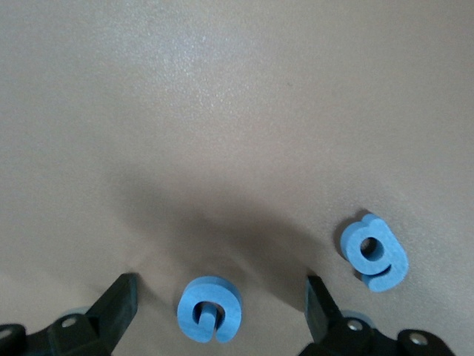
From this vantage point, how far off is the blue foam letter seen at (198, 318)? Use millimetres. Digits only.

144

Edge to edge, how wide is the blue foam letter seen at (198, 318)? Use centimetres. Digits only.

3.1

